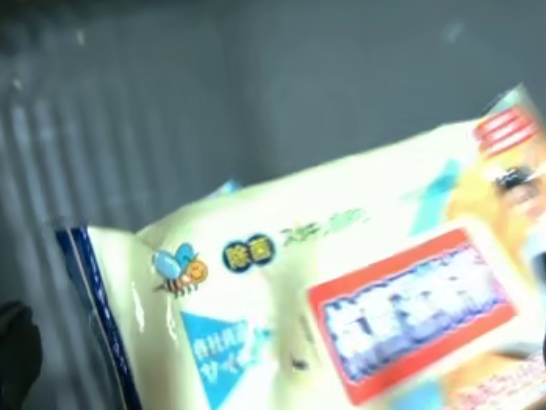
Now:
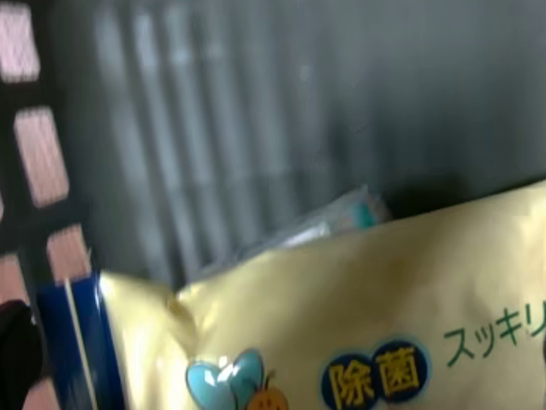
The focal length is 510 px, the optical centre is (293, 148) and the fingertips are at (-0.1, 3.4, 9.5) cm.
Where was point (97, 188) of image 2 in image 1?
out of view
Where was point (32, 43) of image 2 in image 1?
out of view
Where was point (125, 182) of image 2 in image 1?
[7, 218]
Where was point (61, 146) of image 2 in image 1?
out of view
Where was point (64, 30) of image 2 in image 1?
out of view
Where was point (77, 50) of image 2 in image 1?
out of view
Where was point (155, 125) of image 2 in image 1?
[29, 180]
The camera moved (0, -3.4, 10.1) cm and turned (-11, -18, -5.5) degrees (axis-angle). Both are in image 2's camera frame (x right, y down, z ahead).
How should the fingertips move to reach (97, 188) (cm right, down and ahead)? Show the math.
In image 1: out of view, so can't triangulate
Depth by eye: about 15.7 cm
Right of the camera = (x - centre x) * depth / focal length = (97 - 293) * 15.7 / 510 = -6.0 cm
Down from the camera = (y - centre y) * depth / focal length = (188 - 148) * 15.7 / 510 = 1.2 cm
Offset = (right, down, depth) - fingertips = (-6.0, 1.2, 15.7) - (-0.1, 3.4, 9.5) = (-5.9, -2.2, 6.2) cm
Between the fingers? no
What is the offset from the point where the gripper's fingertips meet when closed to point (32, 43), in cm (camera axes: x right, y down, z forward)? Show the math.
In image 1: out of view, so can't triangulate
Depth by eye: about 14.2 cm
Right of the camera: about -7.4 cm
Down from the camera: about -3.0 cm
Offset = (right, down, depth) - fingertips = (-7.4, -3.0, 14.2) - (-0.1, 3.4, 9.5) = (-7.3, -6.4, 4.7) cm
Between the fingers? no
